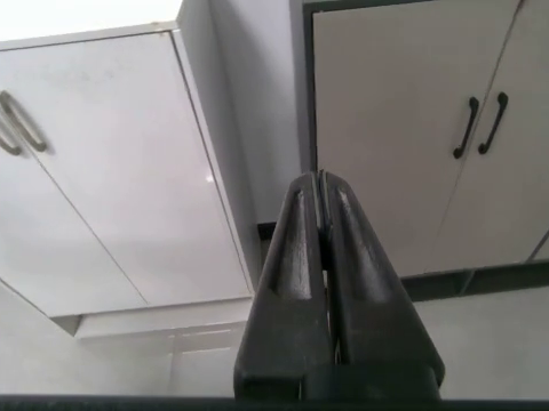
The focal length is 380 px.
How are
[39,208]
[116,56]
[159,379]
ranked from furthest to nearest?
[159,379]
[39,208]
[116,56]

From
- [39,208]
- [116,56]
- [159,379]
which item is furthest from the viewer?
[159,379]

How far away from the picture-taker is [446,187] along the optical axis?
81.2 centimetres

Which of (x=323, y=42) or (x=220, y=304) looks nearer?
(x=323, y=42)

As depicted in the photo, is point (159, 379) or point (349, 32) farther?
point (159, 379)

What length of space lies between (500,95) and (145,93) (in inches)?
23.26

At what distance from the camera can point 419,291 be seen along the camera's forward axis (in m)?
1.154

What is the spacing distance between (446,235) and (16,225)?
0.984 m

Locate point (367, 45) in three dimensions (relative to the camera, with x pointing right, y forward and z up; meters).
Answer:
(0.137, 0.542, 0.236)

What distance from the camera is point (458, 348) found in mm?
1048

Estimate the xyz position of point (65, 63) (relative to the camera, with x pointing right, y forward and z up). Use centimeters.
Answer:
(-28.1, 51.6, 19.3)

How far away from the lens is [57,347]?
109.5 centimetres

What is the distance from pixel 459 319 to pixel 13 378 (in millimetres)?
1272

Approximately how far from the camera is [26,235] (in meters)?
0.777

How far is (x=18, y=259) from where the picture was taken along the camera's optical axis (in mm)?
831

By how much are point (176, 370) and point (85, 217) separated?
528mm

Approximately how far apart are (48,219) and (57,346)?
543 millimetres

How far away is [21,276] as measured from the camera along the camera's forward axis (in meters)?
0.880

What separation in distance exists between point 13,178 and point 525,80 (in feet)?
2.952

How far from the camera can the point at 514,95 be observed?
2.107 feet

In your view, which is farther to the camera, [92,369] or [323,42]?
[92,369]

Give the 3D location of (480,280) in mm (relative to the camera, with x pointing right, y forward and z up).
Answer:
(662, 1167, -240)

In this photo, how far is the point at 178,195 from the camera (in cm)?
72.8
